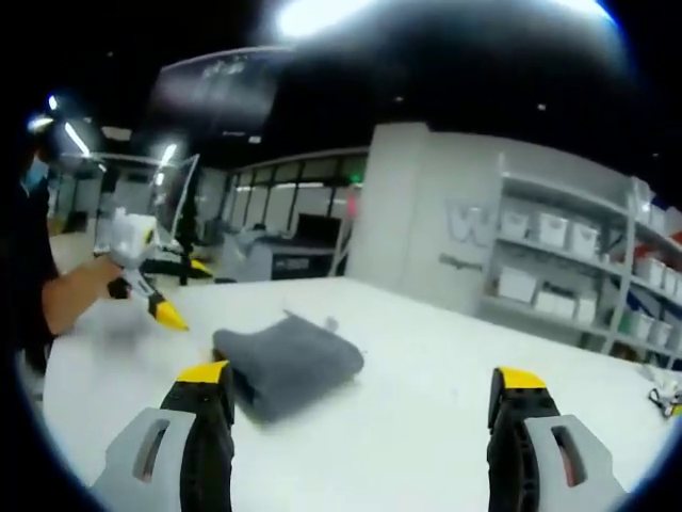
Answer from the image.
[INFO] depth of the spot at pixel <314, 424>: 0.7 ft
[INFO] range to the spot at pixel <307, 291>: 2.6 ft
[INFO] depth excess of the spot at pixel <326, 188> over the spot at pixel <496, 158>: 6.4 ft
